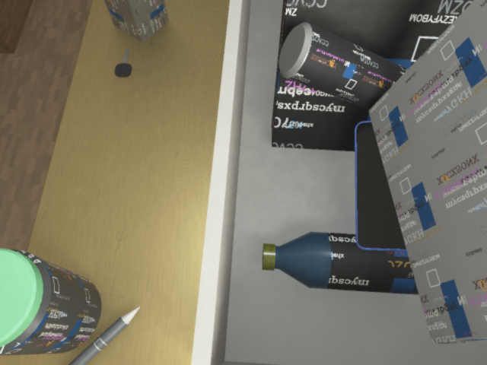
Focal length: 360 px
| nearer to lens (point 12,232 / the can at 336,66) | The can at 336,66. |
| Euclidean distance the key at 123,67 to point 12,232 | 799 millimeters. |
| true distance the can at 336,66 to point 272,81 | 229 millimeters. |
